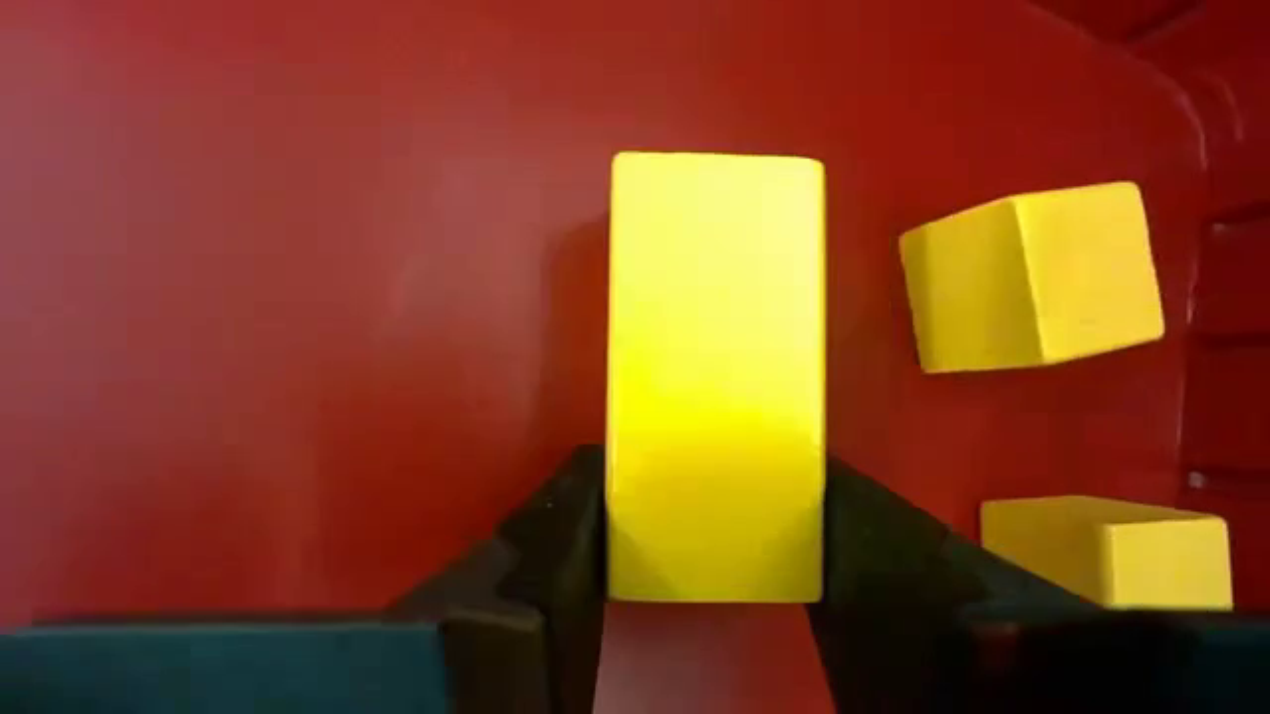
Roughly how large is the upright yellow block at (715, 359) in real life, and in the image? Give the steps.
Actual size ~ 6.1 cm
Endpoints: (715, 153), (715, 601)
Size in the image = 601 - 153 = 448 px
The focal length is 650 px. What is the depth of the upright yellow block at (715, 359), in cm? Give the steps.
Distance from the camera = focal length * actual size / size in the image = 650 * 6.1 / 448 = 8.9 cm
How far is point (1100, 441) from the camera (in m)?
0.150
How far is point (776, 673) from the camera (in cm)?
12.4
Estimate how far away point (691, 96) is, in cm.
12.5
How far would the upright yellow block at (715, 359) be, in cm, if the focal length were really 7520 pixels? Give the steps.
Distance from the camera = focal length * actual size / size in the image = 7520 * 6.1 / 448 = 102.4 cm
